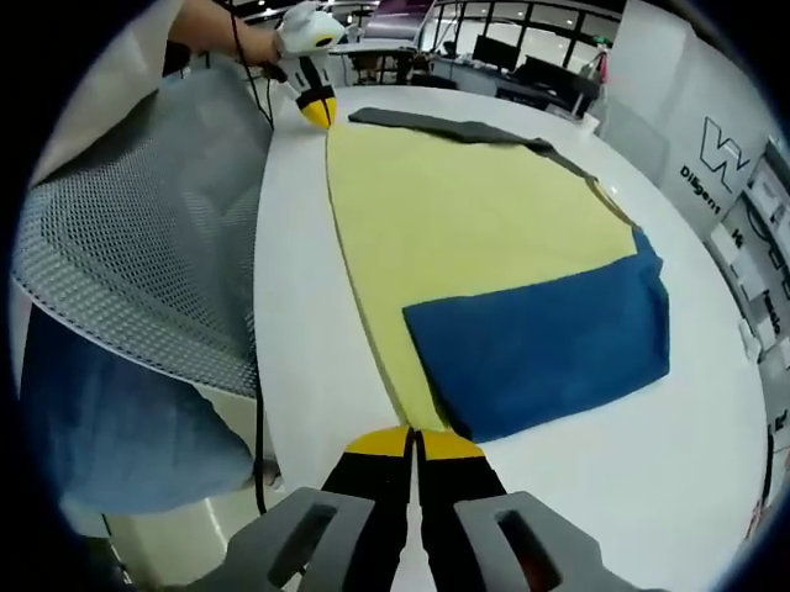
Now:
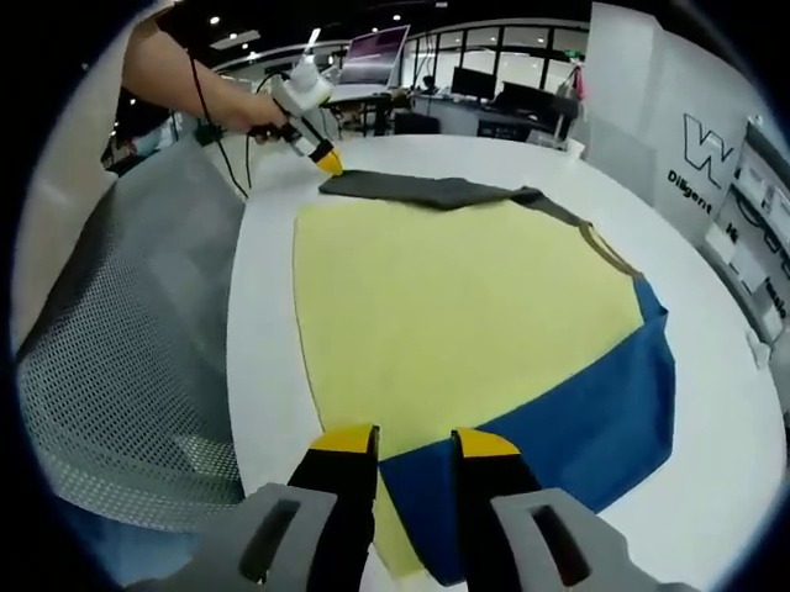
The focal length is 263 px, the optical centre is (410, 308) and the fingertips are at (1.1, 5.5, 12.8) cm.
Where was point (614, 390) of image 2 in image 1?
[608, 298]
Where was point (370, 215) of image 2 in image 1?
[397, 139]
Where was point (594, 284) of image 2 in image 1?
[594, 219]
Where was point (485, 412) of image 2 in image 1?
[491, 286]
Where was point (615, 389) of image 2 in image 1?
[609, 297]
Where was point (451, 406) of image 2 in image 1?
[462, 279]
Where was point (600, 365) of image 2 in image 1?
[596, 274]
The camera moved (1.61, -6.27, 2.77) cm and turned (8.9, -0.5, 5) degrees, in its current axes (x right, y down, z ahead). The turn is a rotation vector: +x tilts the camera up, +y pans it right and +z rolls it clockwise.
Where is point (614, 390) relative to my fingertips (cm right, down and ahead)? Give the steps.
Match in image 1: (608, 298)
Lens distortion: too large to triangulate
Estimated depth: about 15.8 cm
Right of the camera: about 16.6 cm
Down from the camera: about 6.6 cm
From the fingertips = (right, down, depth) - fingertips = (16.6, 6.6, 15.8) - (1.1, 5.5, 12.8) = (15.5, 1.1, 3.0) cm
Between the fingers? no
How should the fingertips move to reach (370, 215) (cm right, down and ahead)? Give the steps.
Match in image 1: (397, 139)
Lens distortion: too large to triangulate
Estimated depth: about 30.5 cm
Right of the camera: about -4.8 cm
Down from the camera: about -11.5 cm
From the fingertips = (right, down, depth) - fingertips = (-4.8, -11.5, 30.5) - (1.1, 5.5, 12.8) = (-5.9, -17.0, 17.7) cm
Between the fingers? no
